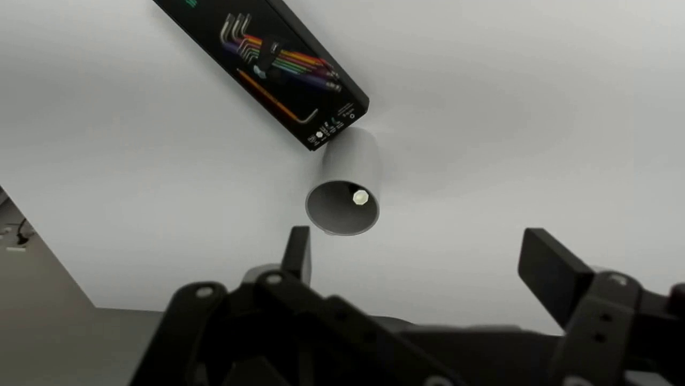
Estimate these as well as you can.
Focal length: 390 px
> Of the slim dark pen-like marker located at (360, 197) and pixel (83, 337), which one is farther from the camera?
pixel (83, 337)
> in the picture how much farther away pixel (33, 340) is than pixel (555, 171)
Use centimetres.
63.5
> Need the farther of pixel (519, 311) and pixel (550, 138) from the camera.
pixel (519, 311)
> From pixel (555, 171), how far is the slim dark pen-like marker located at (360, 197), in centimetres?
29.2
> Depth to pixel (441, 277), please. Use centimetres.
68.8
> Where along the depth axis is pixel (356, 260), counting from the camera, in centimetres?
68.5
